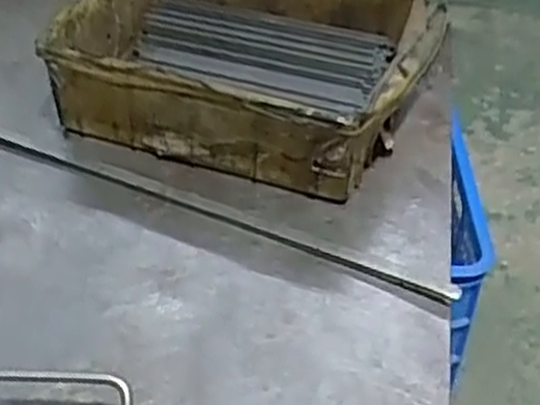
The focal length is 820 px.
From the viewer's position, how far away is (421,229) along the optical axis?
21.47 inches

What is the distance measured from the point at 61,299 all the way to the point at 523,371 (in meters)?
0.953

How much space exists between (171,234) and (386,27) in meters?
0.261

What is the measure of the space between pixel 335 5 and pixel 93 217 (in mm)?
256

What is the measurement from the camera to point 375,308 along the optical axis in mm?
489

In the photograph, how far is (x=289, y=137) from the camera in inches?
20.37

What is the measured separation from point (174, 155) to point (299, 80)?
0.399 feet

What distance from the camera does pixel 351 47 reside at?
638 mm

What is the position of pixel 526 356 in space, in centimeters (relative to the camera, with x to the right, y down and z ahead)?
(39.8, 24.0, 129.2)

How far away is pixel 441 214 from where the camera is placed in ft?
1.814

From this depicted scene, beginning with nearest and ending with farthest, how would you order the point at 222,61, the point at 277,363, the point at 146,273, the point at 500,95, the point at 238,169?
the point at 277,363 → the point at 146,273 → the point at 238,169 → the point at 222,61 → the point at 500,95

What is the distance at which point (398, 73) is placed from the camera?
1.751ft

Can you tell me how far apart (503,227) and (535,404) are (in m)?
0.352

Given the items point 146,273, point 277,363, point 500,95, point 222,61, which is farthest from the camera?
point 500,95

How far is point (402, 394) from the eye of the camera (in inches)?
17.79

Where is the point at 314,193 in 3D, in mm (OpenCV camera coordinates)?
(30, -6, 552)

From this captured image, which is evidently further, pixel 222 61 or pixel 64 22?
pixel 222 61

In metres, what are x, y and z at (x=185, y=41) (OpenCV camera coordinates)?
(-0.070, -0.133, 0.676)

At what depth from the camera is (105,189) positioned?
1.841 feet

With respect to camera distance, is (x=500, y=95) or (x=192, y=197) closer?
(x=192, y=197)

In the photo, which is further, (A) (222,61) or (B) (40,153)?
(A) (222,61)

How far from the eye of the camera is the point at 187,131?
1.858 feet

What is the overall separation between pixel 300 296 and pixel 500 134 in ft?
4.299
